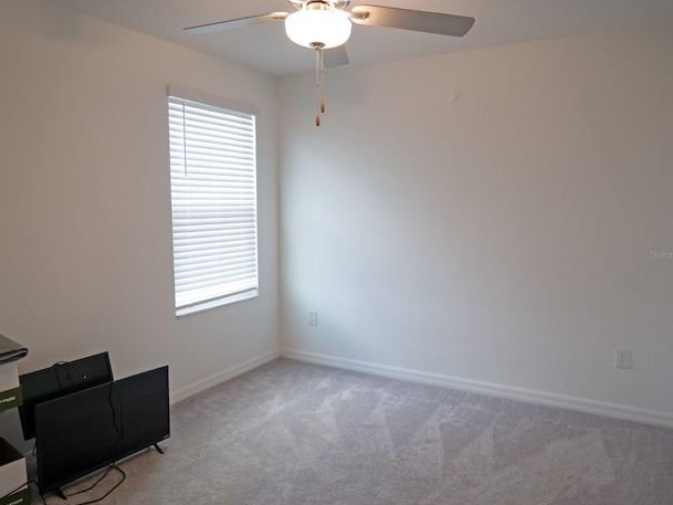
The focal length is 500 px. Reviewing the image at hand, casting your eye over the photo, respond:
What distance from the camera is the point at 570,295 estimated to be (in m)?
3.18

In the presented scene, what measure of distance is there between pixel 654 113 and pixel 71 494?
3.68 m

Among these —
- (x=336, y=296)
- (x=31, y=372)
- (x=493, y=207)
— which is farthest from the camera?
(x=336, y=296)

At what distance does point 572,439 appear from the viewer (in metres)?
2.83

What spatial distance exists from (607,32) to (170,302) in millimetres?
3180

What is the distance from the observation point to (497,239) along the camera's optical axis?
11.0 feet

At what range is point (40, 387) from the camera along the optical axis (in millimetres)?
2399

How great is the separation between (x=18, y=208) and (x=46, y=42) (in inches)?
33.8

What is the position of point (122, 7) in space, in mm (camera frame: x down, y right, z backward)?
(-1272, -1111, -2582)

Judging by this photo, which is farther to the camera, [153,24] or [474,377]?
[474,377]

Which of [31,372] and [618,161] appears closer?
[31,372]

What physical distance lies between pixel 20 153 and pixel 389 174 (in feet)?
7.58

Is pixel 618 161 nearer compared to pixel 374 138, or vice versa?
pixel 618 161

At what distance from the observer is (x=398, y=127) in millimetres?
3621

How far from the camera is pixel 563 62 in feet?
10.0

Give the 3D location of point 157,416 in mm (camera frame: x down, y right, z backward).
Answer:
(887, -971, -2694)

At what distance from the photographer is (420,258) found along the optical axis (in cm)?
364

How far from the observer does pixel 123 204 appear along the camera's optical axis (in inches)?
117

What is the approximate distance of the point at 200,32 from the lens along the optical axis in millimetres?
2181

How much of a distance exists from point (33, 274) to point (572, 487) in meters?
2.87

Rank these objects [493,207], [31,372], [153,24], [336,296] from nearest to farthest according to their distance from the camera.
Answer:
[31,372] < [153,24] < [493,207] < [336,296]

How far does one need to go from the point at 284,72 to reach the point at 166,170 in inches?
52.4

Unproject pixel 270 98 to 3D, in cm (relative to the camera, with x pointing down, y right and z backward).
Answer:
(-125, -54, -405)
